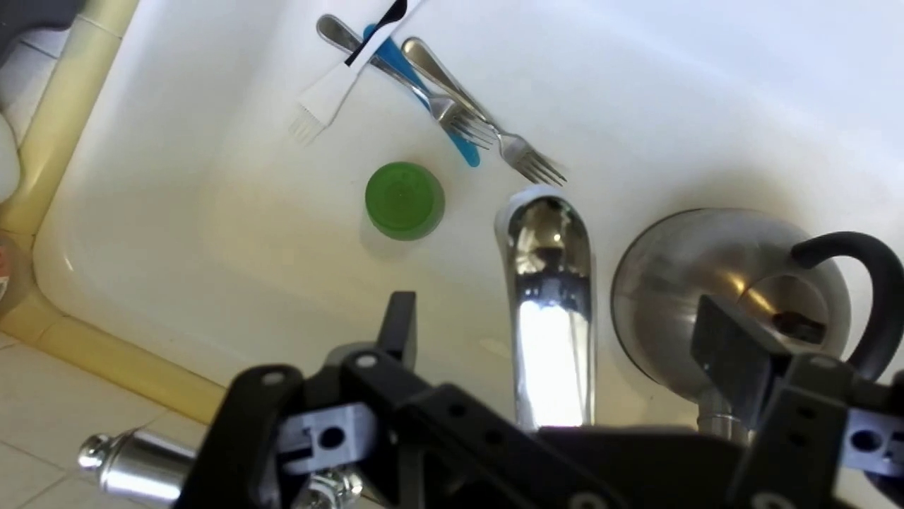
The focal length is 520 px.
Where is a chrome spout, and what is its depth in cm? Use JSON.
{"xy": [541, 232], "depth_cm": 16.2}
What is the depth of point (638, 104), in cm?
51.8
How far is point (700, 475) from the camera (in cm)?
8.5
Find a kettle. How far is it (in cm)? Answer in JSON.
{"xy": [732, 253], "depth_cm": 44.7}
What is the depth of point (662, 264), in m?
0.488
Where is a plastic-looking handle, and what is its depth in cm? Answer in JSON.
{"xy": [852, 244], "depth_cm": 36.4}
